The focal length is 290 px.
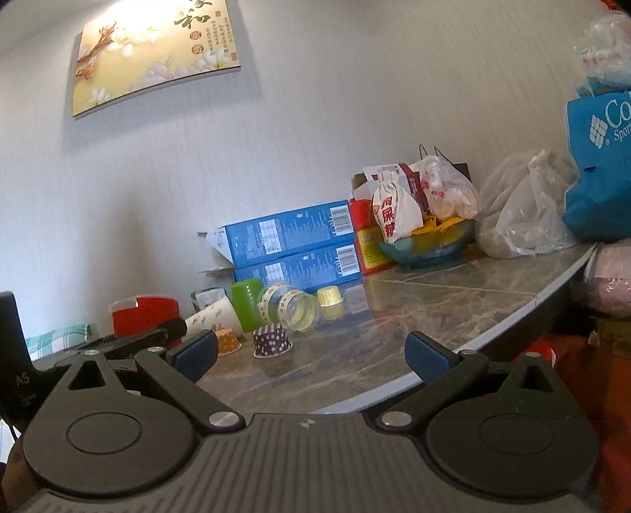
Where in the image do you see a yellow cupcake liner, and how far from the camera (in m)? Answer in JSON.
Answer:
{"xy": [329, 298], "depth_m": 0.516}

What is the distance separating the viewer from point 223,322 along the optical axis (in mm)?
408

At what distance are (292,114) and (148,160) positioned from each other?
52.6cm

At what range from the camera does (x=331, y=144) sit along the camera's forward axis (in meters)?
0.995

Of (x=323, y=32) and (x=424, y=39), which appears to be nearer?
(x=424, y=39)

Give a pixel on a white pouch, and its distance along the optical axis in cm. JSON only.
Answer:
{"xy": [394, 216], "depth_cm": 62.1}

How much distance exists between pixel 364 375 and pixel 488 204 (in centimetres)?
53.4

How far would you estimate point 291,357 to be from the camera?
0.312 meters

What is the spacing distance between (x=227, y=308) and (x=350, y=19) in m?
1.390

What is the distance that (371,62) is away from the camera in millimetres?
1040

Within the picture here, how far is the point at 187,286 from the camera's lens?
34.19 inches

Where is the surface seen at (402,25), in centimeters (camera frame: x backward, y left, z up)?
(-88.8, -37.2, 100.6)

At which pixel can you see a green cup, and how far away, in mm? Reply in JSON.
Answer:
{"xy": [246, 304], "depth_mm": 467}

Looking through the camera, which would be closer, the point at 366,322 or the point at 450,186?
the point at 366,322

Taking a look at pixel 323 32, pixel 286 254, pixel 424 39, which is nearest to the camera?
pixel 286 254

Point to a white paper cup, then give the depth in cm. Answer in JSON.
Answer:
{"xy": [214, 318], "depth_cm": 40.8}

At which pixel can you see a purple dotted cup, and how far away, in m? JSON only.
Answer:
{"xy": [272, 341], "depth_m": 0.330}

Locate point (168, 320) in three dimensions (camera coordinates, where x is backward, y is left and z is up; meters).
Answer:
(-0.224, 0.123, -0.047)

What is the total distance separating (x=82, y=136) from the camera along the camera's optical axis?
74.7 centimetres

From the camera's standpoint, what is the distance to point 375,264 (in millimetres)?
772

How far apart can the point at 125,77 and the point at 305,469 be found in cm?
123.4

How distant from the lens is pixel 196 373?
10.4 centimetres

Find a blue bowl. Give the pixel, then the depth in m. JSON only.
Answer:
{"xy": [430, 244], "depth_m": 0.566}
